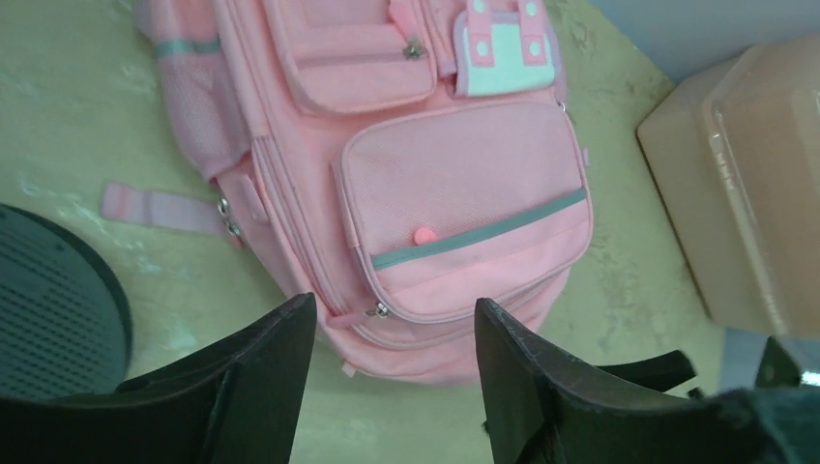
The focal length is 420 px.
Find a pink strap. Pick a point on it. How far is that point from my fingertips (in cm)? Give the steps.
Where the fingertips would meet: pixel (394, 302), depth ≈ 14.8 cm
Pink strap: pixel (134, 207), depth ≈ 30.9 cm
Ahead = object depth - fingertip depth = 30.9 - 14.8 = 16.1 cm
Right of the fingertips ≈ -20.3 cm
Down from the fingertips ≈ -4.4 cm
Distance = √(ahead² + right² + down²) = √(16.1² + (-20.3)² + (-4.4)²) = 26.3 cm
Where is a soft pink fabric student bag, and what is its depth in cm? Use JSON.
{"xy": [371, 125], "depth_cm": 29.4}
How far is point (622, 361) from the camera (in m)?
0.612
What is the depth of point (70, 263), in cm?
27.2
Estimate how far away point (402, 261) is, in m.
0.286
